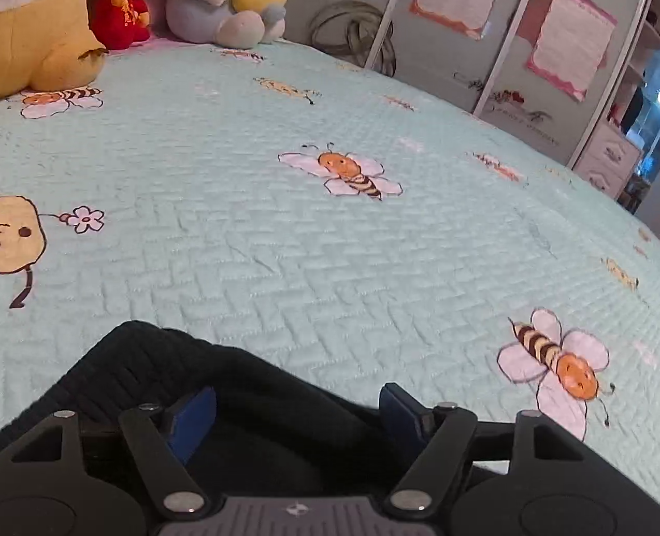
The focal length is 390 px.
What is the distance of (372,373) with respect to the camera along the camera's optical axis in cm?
21.7

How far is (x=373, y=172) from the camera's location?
1.481 ft

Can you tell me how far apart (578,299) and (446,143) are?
1.402ft

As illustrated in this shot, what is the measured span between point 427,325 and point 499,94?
6.938ft

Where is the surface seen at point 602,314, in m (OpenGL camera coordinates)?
(0.358, -0.052, -0.406)

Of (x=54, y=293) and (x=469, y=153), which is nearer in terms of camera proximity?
(x=54, y=293)

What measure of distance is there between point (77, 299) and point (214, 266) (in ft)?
0.295

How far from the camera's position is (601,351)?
1.101 ft

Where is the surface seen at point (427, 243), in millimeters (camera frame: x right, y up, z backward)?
(93, 24, -361)

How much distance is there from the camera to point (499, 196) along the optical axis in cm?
57.7

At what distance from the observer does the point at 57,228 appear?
0.214 m

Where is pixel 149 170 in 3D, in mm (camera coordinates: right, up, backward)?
(-156, 88, -304)

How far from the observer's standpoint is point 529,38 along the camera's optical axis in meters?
1.638

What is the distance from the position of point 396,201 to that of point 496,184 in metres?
0.313

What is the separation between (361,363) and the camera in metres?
0.219

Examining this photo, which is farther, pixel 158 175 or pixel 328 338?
pixel 158 175

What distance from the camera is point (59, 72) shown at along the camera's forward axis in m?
0.385

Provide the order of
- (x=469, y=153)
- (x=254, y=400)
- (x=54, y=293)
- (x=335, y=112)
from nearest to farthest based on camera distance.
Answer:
(x=254, y=400) < (x=54, y=293) < (x=335, y=112) < (x=469, y=153)

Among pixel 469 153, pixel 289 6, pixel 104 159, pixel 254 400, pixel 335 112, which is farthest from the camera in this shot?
pixel 289 6

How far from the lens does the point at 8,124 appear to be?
29.5 centimetres

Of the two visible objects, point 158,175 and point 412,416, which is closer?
point 412,416

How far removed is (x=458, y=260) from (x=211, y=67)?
597 millimetres

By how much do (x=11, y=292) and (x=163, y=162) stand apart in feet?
0.632
